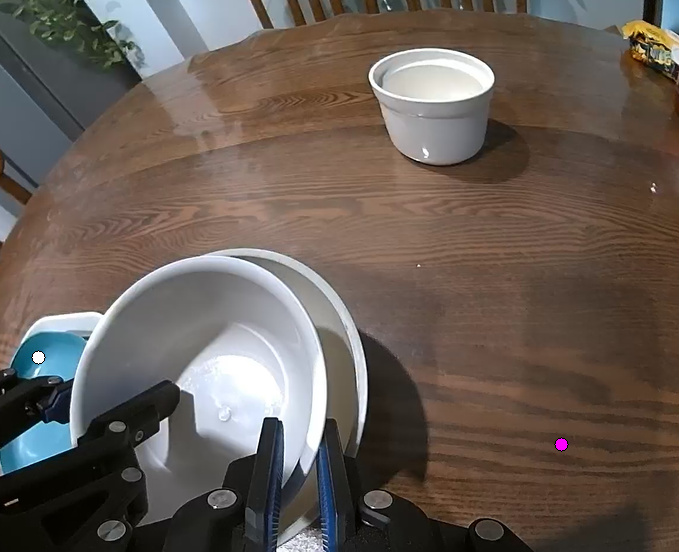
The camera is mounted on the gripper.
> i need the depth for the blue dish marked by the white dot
0.22 meters
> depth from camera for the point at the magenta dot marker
0.14 meters
